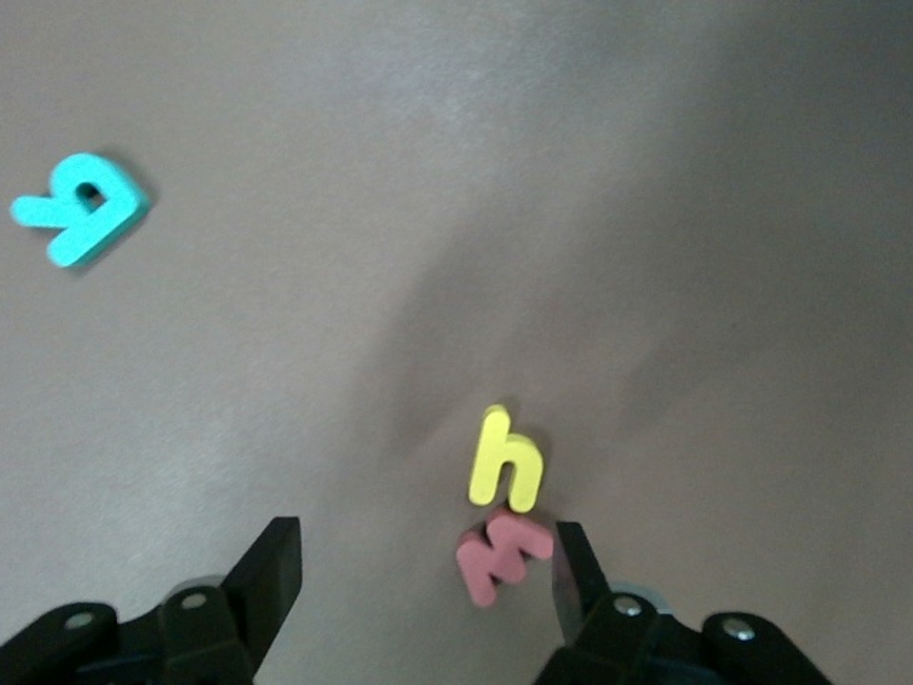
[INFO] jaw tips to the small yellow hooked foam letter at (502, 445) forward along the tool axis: 2.6 cm.
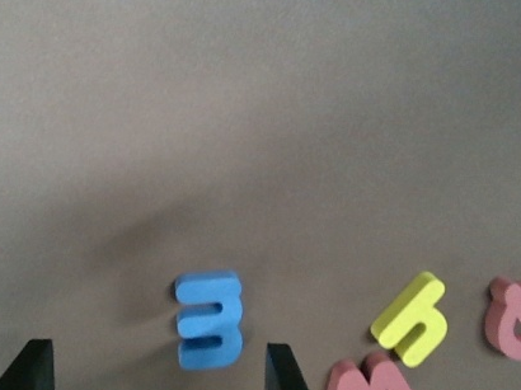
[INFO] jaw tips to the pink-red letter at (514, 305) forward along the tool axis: 3.2 cm.
